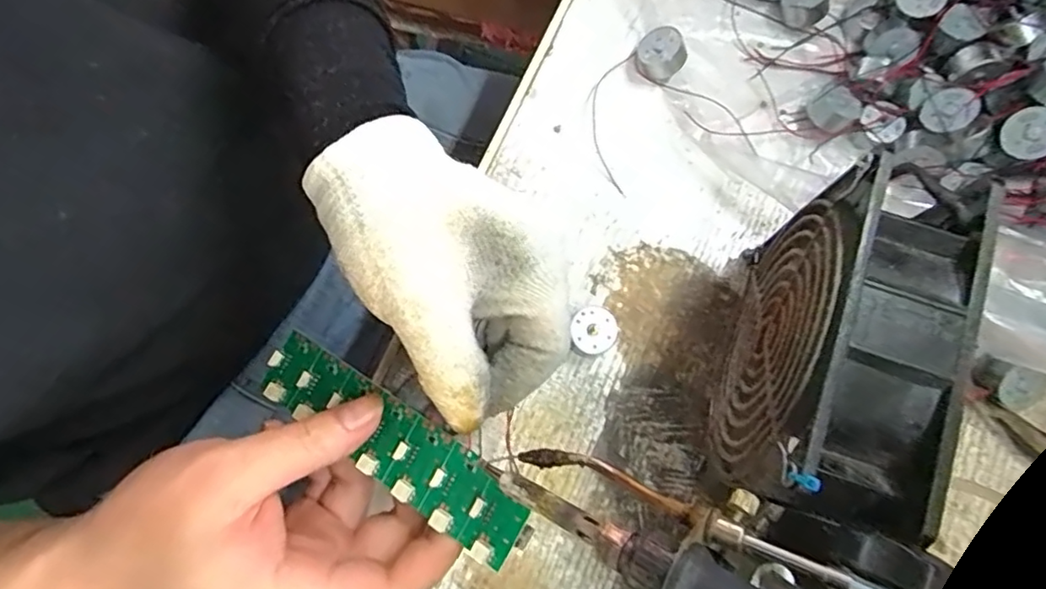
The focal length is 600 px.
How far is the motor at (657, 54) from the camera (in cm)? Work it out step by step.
Opposite edges: (661, 26), (661, 83)
Real span ~ 3.1 cm
Apparent span = 83 - 26 = 57 px
Distance from the camera = focal length * real span / apparent span = 600 * 3.1 / 57 = 32.6 cm
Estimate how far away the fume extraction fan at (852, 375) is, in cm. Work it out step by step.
Opposite edges: (889, 155), (798, 509)
Real span ~ 14.5 cm
Apparent span = sqrt((889 - 798)**2 + (509 - 155)**2) = 366 px
Distance from the camera = focal length * real span / apparent span = 600 * 14.5 / 366 = 23.8 cm
